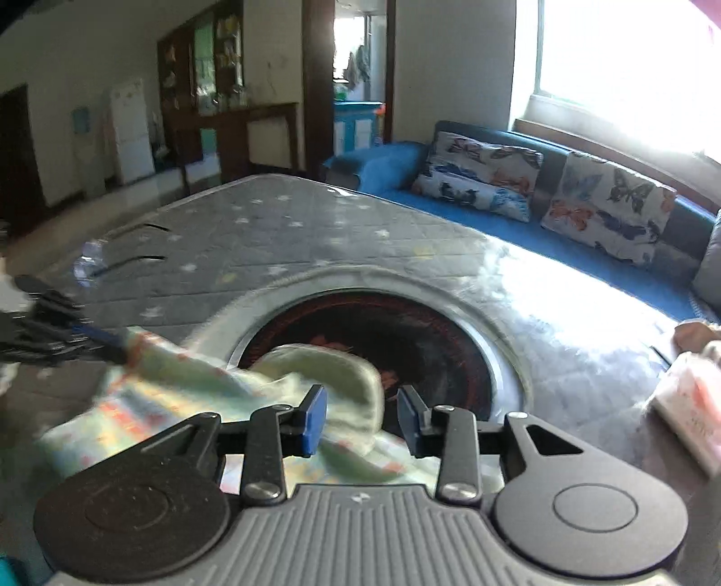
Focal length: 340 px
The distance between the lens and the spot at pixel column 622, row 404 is 24cm.
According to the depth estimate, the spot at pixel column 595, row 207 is 125cm from the camera.
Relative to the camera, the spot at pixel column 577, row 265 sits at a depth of 112cm.
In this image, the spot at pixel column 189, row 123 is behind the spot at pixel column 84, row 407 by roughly 212cm.
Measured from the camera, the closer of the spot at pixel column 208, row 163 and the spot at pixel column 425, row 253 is the spot at pixel column 425, row 253.
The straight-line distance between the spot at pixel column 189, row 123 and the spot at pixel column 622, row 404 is 328cm.
